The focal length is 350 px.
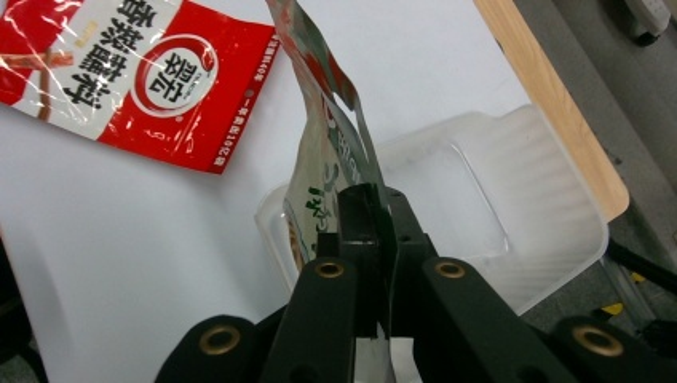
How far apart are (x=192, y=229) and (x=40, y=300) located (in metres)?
0.104

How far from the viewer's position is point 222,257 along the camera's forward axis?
10.54 inches

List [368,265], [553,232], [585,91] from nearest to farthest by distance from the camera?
[368,265] → [553,232] → [585,91]

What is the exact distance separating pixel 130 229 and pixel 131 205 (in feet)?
0.060

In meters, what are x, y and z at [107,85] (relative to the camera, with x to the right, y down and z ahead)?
(-0.185, -0.085, 0.276)

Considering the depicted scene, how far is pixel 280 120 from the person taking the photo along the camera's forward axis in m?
0.311

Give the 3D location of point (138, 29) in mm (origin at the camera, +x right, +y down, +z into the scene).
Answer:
(-171, -139, 295)

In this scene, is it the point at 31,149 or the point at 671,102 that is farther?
the point at 671,102

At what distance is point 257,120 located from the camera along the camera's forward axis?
1.002ft

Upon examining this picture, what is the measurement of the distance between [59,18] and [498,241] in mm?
419

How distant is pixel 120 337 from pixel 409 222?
0.797 feet

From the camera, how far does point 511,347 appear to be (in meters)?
0.050

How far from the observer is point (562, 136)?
420 millimetres

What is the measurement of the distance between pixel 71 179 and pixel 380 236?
26.9 centimetres

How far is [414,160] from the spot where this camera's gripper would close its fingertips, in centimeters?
23.3

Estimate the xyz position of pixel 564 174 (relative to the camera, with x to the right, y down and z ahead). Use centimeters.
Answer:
(18.1, -1.3, 27.5)

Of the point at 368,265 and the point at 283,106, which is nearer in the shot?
the point at 368,265

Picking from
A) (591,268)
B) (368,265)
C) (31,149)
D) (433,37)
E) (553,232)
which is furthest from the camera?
(591,268)

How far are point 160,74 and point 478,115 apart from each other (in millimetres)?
275

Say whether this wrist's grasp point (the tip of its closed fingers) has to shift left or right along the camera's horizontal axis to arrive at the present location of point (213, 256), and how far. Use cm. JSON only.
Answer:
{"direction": "left", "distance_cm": 10.5}

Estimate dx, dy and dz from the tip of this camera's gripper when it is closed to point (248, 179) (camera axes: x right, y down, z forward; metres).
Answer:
(-0.083, -0.016, 0.177)

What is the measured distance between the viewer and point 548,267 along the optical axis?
274 millimetres

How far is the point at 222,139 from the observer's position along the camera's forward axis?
0.890 feet

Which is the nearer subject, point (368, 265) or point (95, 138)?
point (368, 265)

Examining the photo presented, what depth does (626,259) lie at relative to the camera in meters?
1.090

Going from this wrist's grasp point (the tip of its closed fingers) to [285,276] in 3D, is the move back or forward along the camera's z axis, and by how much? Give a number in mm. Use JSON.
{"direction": "forward", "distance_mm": 154}

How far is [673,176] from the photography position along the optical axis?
1299 mm
